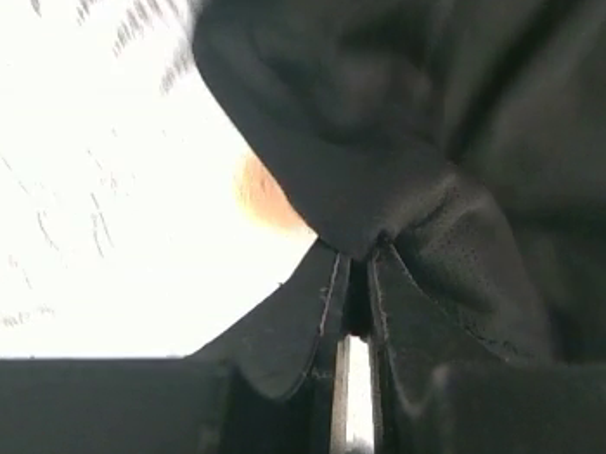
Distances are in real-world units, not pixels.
Let me check the distance from the spot at (274, 349) to the spot at (459, 402). Round it. Don't use digits.
Answer: Five centimetres.
Could you check which is nearer to the camera, the spot at (277, 11) or the spot at (459, 402)?
Answer: The spot at (459, 402).
What depth does the camera see the spot at (459, 350) at? Round it. Don't use digits.
Answer: Eight centimetres.
Estimate how far from the lens the spot at (277, 229) is. Round it. Don't use digits.
Answer: Twenty-six centimetres.
For this image, is the spot at (274, 349) less than 6 centimetres away from the camera? Answer yes or no.
Answer: No.
Give the depth of the spot at (103, 149) relative to the camera. Round it. Don't use digits.
Answer: Twenty-four centimetres.
Checking: how far is the spot at (97, 104) from my camera right now? Round it. Don't use digits.
Answer: Twenty-three centimetres.
